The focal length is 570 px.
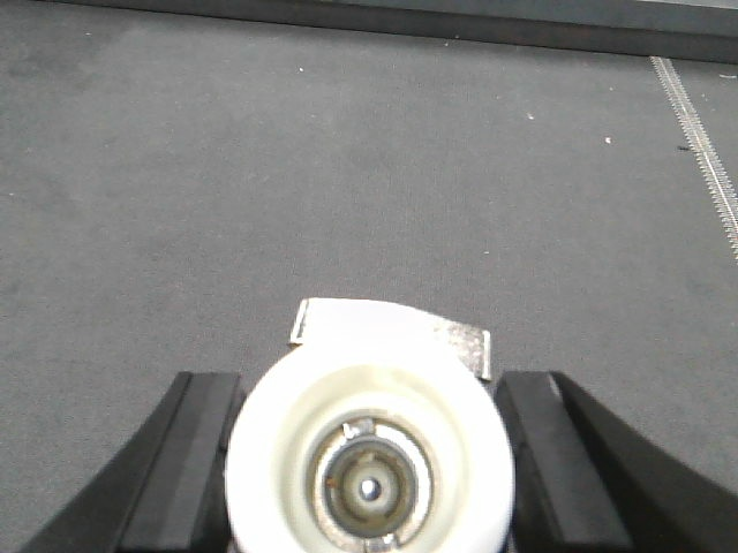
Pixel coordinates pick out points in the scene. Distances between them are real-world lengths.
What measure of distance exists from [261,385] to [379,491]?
2.7 centimetres

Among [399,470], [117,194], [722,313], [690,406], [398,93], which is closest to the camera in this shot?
[399,470]

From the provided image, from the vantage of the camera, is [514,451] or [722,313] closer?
[514,451]

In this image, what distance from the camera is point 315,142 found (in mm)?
675

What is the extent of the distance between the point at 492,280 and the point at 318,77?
393 millimetres

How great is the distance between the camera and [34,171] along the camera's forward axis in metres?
0.613

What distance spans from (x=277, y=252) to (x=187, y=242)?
3.45 inches

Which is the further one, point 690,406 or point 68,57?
point 68,57

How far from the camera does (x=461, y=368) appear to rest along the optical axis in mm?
103

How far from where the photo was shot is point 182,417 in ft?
0.311

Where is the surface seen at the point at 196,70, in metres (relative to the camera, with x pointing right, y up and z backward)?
(-0.228, 0.250, -0.765)

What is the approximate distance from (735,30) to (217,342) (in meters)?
0.855

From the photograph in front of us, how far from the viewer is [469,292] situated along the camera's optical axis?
535 millimetres

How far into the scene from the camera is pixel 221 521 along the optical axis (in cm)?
8.9

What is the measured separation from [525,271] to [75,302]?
411 mm

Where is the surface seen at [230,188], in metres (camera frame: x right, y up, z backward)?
(-0.148, 0.075, -0.613)

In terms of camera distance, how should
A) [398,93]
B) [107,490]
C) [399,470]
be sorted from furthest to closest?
[398,93]
[399,470]
[107,490]

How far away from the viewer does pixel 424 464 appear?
9.8 centimetres

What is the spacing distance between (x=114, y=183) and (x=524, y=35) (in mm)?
613

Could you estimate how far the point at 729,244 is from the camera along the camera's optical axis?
600 mm

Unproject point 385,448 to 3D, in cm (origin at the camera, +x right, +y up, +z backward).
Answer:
(0.3, -3.4, -10.1)

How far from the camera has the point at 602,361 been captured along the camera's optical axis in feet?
1.613

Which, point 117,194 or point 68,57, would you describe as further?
point 68,57
